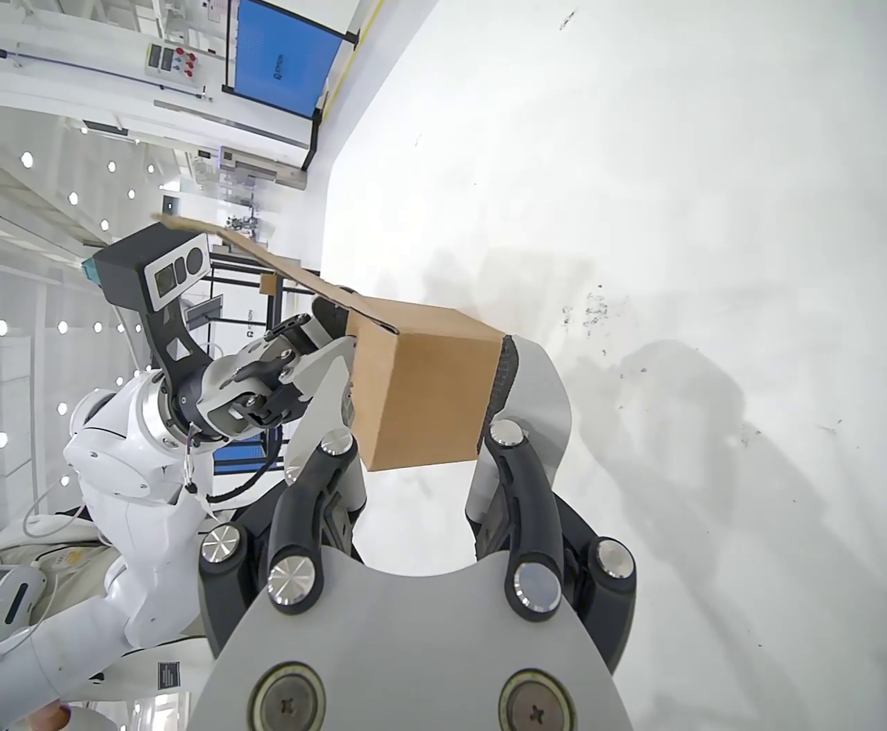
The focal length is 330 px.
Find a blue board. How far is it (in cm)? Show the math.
Pixel: (285, 57)
Endpoints: (236, 43), (326, 77)
Apparent size = √((326 - 236)² + (77 - 43)²) = 96 px
Actual size ≈ 79.4 cm
Depth = focal length · actual size / apparent size = 330 · 79.4 / 96 = 272.9 cm
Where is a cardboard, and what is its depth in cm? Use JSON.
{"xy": [426, 364], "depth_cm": 17.4}
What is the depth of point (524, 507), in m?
0.068
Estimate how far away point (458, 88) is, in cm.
25.9
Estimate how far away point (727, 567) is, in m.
0.101
